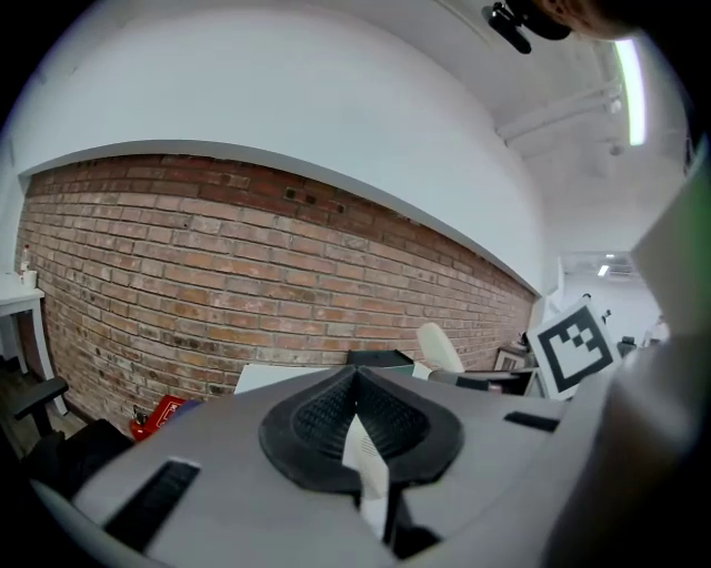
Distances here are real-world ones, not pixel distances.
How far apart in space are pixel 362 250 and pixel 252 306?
462 millimetres

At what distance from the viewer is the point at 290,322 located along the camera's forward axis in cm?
57.2

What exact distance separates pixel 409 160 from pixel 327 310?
26.77 inches

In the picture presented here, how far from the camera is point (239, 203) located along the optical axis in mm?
478

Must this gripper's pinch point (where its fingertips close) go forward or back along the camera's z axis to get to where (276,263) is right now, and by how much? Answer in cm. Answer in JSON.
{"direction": "forward", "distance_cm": 43.3}

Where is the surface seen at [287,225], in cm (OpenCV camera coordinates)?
(-24.3, -20.8, 55.0)

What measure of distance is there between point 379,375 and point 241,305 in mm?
575

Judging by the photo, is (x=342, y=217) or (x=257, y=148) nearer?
(x=257, y=148)

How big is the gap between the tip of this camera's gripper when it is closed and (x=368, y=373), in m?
0.01

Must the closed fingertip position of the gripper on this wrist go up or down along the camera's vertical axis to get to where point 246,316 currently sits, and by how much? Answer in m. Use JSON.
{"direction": "down", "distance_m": 0.058}

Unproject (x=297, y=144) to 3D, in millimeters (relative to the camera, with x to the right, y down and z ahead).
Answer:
(-176, -421, 402)

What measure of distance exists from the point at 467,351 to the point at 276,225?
4.517 ft

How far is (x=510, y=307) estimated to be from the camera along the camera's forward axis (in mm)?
1353

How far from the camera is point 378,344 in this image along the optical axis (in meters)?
0.72

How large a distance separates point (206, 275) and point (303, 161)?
486 mm

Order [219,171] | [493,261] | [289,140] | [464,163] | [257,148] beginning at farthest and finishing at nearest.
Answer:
[493,261] > [464,163] > [219,171] > [289,140] > [257,148]

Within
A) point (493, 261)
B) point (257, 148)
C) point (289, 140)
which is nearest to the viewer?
point (257, 148)

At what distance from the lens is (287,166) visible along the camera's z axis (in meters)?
0.46

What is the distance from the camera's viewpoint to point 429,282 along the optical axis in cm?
82.5

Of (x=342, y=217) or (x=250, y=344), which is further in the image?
(x=342, y=217)

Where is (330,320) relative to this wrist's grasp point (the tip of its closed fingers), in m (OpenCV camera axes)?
(-0.106, 0.084, 0.520)

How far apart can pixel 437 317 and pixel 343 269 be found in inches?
23.56

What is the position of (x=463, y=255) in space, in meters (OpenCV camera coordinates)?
(0.678, -0.181, 0.941)

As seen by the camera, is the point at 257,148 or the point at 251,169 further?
the point at 251,169

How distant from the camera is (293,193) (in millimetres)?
547

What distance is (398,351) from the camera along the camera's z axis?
0.73 metres

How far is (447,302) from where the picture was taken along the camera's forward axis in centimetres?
89.4
